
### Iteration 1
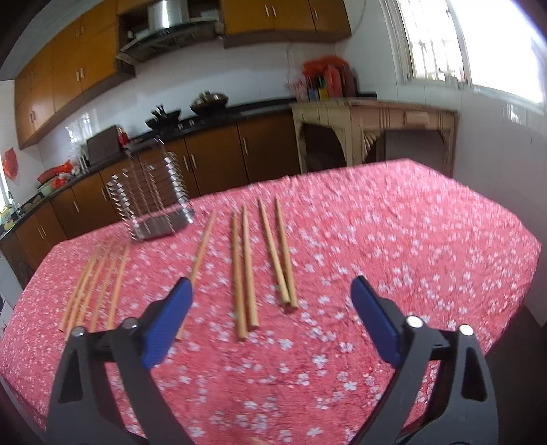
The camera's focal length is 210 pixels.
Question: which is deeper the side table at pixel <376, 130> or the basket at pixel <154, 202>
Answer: side table

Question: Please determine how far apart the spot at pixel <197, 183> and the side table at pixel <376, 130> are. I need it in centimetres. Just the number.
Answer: 119.1

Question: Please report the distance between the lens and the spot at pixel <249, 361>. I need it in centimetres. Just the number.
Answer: 15.2

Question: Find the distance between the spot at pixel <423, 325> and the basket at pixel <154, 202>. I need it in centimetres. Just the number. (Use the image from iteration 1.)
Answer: 38.2


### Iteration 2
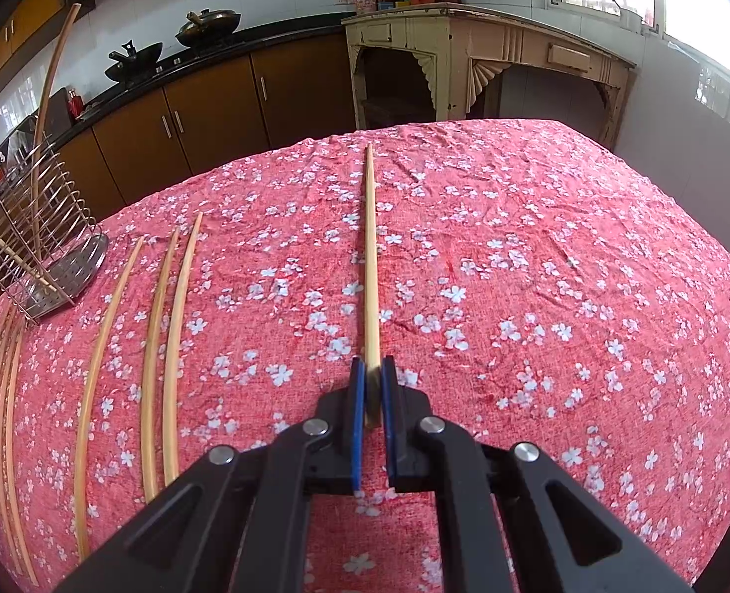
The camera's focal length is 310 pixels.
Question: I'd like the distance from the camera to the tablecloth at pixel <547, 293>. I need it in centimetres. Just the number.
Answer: 14.7

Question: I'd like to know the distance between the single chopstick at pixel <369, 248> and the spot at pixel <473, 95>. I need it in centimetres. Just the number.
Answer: 57.0

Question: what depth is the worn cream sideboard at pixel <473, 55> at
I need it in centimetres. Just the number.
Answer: 43.7


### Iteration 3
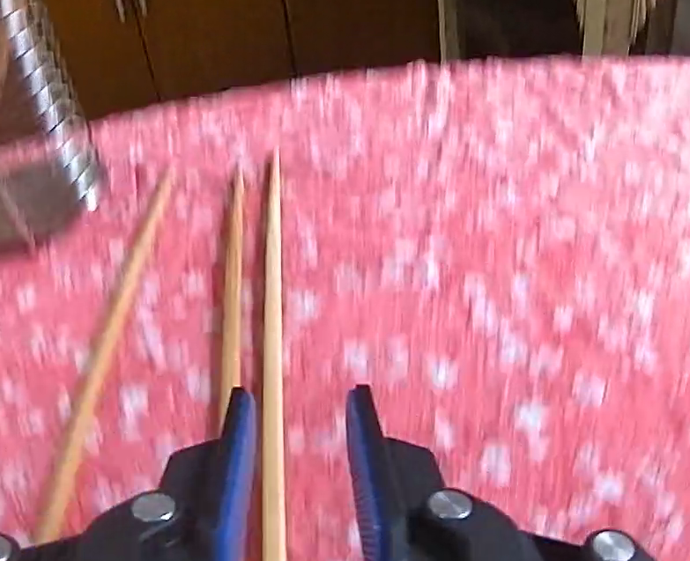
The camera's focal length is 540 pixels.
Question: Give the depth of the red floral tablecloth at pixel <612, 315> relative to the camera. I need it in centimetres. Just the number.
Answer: 19.9

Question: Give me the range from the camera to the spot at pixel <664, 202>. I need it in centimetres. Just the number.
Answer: 25.0

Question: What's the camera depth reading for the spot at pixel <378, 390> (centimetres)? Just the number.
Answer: 18.4

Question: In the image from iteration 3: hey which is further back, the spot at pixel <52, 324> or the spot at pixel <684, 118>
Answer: spot at pixel <684, 118>


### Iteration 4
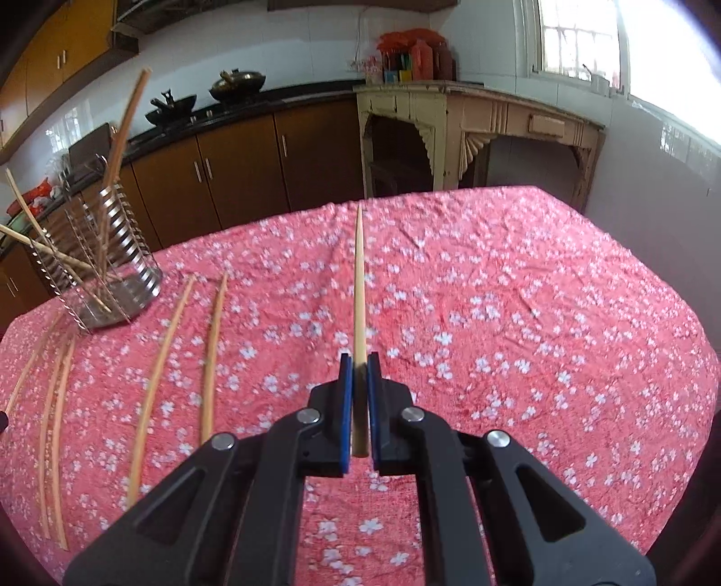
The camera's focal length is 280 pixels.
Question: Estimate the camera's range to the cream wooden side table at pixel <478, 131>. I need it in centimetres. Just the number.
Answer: 54.7


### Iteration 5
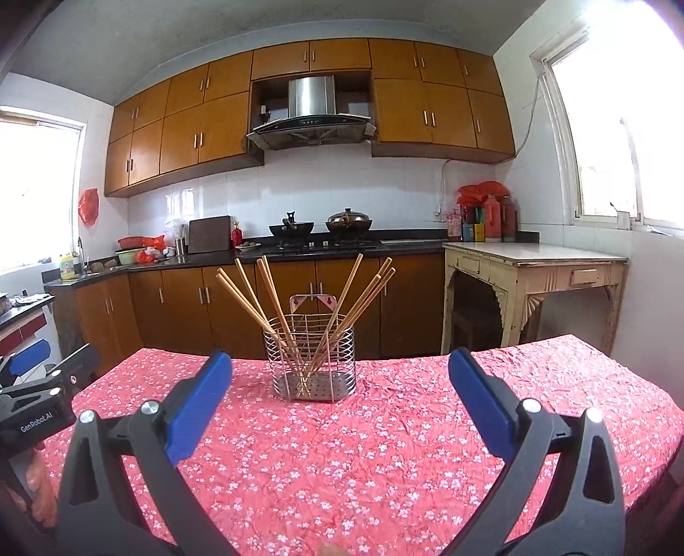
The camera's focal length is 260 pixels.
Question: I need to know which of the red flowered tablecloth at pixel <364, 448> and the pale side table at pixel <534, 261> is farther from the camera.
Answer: pale side table

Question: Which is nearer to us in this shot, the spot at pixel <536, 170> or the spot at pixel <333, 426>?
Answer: spot at pixel <333, 426>

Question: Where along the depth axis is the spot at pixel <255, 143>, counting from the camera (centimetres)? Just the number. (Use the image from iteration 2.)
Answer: 113.0


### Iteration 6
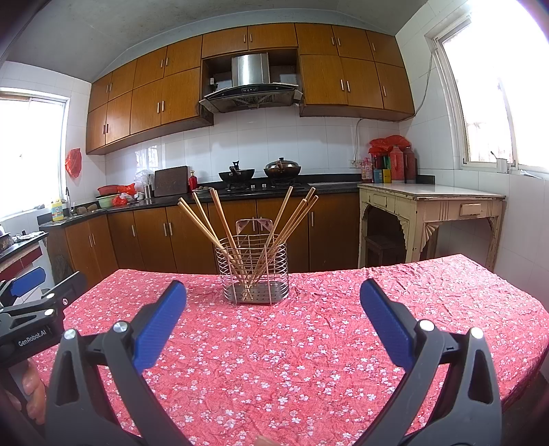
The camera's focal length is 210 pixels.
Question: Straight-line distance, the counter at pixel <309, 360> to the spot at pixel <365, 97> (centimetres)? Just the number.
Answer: 191.4

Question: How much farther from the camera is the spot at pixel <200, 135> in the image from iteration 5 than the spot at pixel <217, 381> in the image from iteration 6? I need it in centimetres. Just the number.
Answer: 130.0

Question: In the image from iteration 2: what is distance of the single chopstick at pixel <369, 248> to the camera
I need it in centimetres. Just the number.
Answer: 17.5

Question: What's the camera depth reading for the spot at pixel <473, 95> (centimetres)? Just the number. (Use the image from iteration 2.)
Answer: 51.5

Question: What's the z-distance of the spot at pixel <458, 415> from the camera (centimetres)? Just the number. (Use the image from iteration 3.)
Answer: 17.4

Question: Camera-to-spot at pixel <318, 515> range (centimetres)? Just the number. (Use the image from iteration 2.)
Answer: 9.0

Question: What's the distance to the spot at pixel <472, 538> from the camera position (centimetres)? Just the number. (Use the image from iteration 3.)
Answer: 7.1

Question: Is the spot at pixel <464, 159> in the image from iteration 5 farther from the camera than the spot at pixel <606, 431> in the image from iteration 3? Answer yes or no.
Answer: Yes.

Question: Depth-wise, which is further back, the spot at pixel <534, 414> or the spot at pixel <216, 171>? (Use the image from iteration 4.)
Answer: spot at pixel <216, 171>

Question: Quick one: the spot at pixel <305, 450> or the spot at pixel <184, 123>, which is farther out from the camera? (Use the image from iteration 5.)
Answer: spot at pixel <184, 123>

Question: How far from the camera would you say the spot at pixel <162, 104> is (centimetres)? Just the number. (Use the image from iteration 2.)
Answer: 82.3

